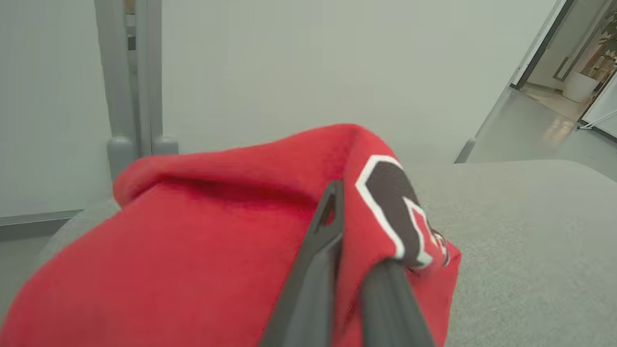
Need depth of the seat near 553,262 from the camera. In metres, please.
0.276 m
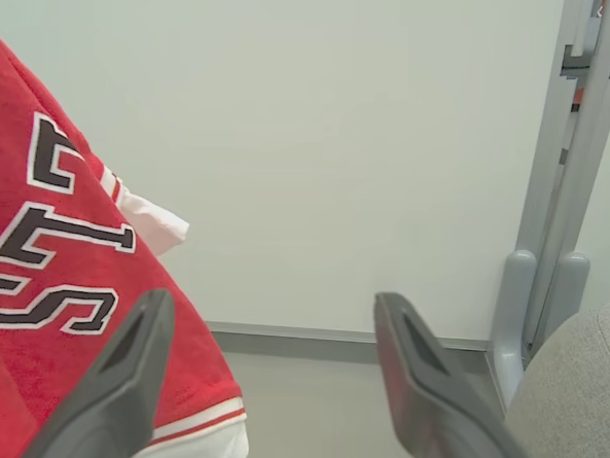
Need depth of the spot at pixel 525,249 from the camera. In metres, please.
0.691 m
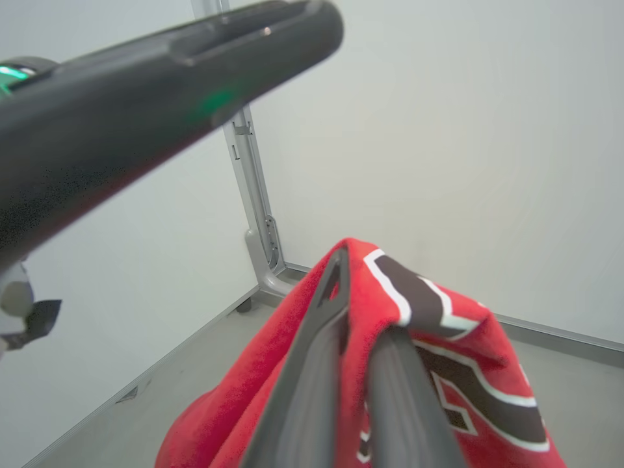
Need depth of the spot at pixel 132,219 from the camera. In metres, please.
0.603 m
